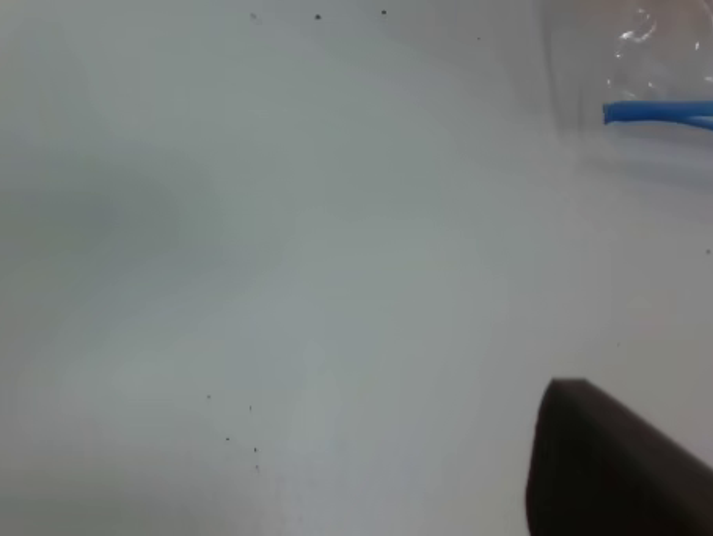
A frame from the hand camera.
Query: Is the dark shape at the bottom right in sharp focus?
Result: No, it's blurry
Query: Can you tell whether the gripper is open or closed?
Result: No, not enough of it is visible
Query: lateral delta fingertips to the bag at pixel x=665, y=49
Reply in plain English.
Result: Approximately 8.4 inches to the right.
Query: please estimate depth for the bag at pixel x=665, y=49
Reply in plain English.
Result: It's roughly 18.8 inches from the lens.
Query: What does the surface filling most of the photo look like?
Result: Plain, pale grey-white, with dark specks
